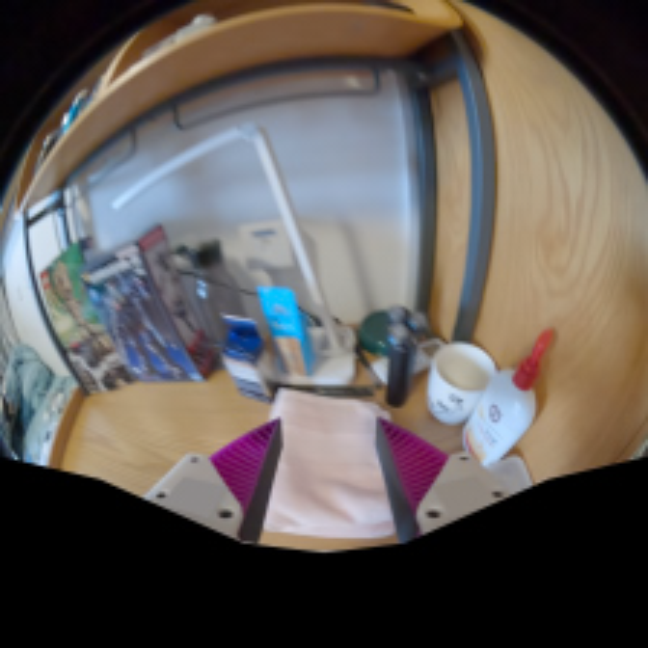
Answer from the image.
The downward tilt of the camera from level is 36 degrees.
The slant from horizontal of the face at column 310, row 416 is 23 degrees.
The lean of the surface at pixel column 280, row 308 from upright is 2 degrees.
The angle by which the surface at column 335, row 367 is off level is 12 degrees.
